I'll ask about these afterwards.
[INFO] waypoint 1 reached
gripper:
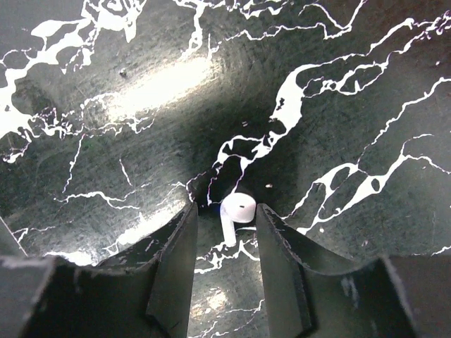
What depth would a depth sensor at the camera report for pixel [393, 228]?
6.0 inches

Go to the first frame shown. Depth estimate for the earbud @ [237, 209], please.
5.7 inches

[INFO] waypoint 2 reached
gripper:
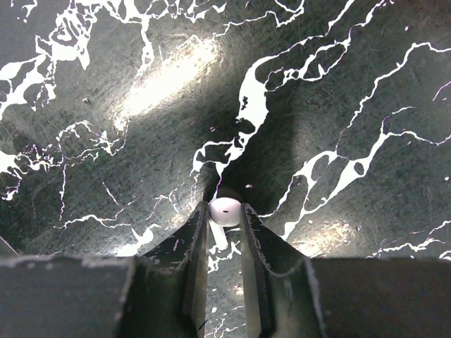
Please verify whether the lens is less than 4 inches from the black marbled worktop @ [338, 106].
no

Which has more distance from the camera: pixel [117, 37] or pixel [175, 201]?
pixel [175, 201]

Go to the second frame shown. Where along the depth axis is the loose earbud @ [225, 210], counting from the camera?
5.6 inches

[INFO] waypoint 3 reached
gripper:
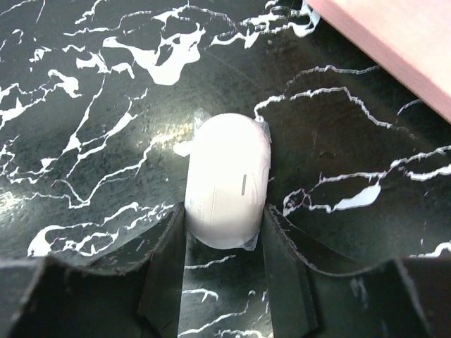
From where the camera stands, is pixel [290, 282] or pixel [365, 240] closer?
pixel [290, 282]

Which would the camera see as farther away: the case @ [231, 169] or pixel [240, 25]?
pixel [240, 25]

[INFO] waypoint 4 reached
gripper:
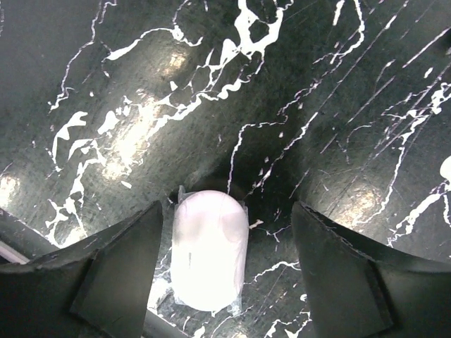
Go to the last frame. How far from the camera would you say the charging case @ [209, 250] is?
5.1 inches

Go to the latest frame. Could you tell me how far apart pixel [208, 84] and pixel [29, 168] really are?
4.7 inches

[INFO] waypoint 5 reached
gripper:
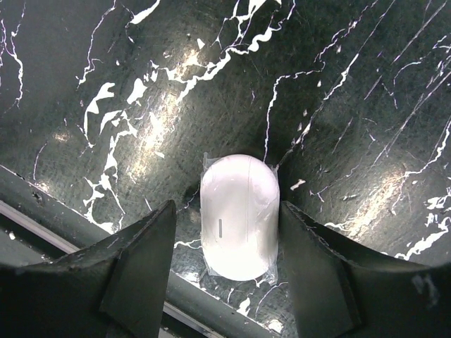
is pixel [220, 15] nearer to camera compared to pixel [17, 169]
yes

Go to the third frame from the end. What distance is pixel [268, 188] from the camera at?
6.0 inches

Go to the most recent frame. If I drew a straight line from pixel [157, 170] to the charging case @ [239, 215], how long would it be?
2.2 inches

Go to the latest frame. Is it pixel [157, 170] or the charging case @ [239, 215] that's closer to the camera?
the charging case @ [239, 215]

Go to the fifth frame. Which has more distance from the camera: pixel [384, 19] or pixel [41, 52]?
pixel [41, 52]

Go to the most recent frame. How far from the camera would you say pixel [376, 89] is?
5.1 inches

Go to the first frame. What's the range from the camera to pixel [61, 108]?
5.7 inches

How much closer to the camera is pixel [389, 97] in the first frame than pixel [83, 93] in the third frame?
0.9 inches

